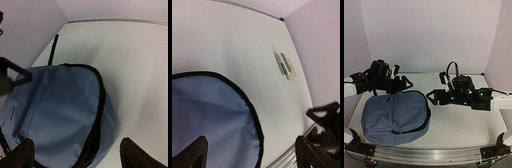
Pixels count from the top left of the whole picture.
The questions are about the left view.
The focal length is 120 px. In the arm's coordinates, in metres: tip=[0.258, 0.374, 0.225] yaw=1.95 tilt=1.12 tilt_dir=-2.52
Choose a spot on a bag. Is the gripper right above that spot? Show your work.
Bag: at (59, 111)
Going straight down, the gripper lands at: (119, 150)
Gap right in the image ~ -0.103 m
Gap up in the image ~ 0.087 m
Image right, in the arm's axes = (cos(yaw), sin(yaw)) = (cos(1.95), sin(1.95)) = (-0.370, 0.929)
Image up, in the arm's axes = (-sin(yaw), cos(yaw)) = (-0.929, -0.370)
Move = gap right * image right + gap up * image up = -0.103 * (-0.370, 0.929) + 0.087 * (-0.929, -0.370) = (-0.043, -0.128) m
Goal = tip + move = (0.258, 0.374) + (-0.043, -0.128) = (0.215, 0.246) m
Length of the move = sqrt((-0.043)**2 + (-0.128)**2) = 0.135 m
Lined up (within 0.02 m)? 0.135 >= 0.02, so no
